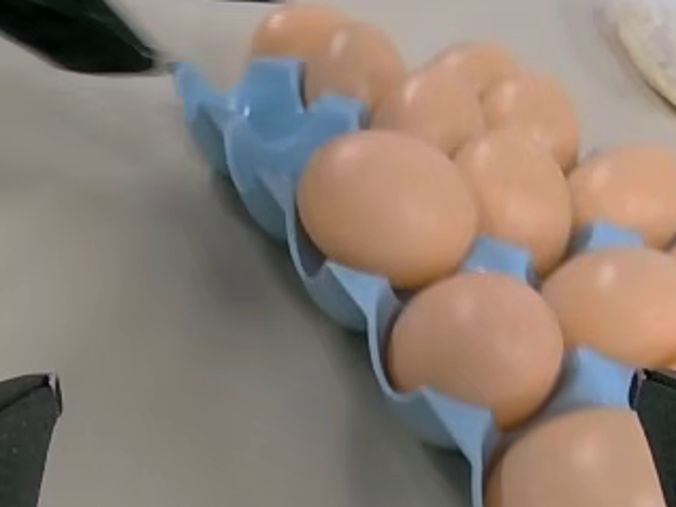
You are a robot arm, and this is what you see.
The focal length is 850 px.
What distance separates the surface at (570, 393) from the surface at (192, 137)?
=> ~7.3 inches.
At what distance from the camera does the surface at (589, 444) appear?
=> ~7.4 inches.
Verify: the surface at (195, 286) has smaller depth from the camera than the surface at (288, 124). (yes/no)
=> Yes.
